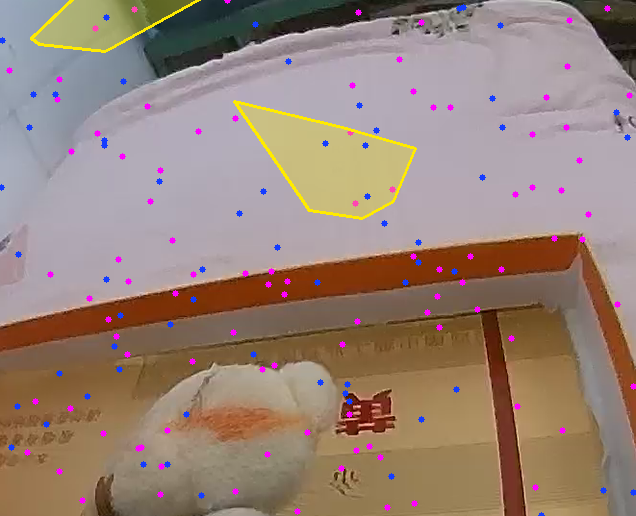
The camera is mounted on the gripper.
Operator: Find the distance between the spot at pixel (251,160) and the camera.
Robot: Approximately 41 cm
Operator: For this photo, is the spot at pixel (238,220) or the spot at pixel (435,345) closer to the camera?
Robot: The spot at pixel (435,345)
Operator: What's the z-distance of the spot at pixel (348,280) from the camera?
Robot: Approximately 22 cm
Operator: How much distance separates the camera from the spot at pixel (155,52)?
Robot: Approximately 105 cm
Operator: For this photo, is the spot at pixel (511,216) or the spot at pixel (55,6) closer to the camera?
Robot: The spot at pixel (511,216)
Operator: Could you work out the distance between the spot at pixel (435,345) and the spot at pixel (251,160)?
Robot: Approximately 23 cm
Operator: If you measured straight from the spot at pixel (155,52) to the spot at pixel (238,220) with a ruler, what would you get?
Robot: Approximately 84 cm
